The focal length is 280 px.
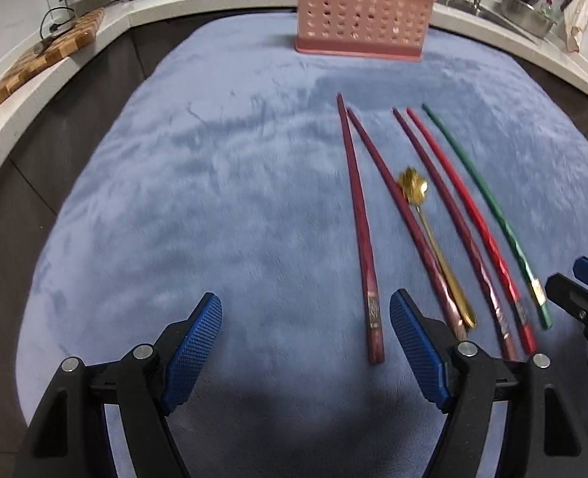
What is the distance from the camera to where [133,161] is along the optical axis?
20.8 cm

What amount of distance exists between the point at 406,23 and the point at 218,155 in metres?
0.305

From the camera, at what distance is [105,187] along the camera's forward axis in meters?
0.195

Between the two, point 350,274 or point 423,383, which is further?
point 350,274

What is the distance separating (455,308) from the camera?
0.471ft

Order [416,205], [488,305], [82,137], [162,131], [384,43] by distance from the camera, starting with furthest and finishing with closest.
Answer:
[82,137] → [384,43] → [162,131] → [416,205] → [488,305]

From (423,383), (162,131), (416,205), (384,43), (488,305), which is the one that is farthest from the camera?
(384,43)

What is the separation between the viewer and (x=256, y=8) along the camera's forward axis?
43.4 centimetres

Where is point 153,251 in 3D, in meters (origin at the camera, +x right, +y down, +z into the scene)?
(-0.090, 0.009, 0.163)

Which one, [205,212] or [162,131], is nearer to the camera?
[205,212]

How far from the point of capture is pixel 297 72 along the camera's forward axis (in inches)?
10.99

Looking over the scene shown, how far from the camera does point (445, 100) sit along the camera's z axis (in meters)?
0.254

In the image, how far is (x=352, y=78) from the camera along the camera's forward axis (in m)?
0.273

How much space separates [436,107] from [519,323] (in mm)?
228

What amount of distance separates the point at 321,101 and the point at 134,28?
58.3 cm

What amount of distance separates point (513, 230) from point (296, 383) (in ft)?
0.632

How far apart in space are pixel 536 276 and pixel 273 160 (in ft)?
0.739

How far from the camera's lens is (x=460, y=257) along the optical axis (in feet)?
0.540

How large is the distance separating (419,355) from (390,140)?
0.613 feet

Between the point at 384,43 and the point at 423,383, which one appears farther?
the point at 384,43

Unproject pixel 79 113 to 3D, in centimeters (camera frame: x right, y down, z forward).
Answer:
(-41.7, -23.0, 38.0)

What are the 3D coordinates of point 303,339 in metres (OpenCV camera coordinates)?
(0.005, 0.054, 0.143)

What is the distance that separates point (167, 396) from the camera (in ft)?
0.212
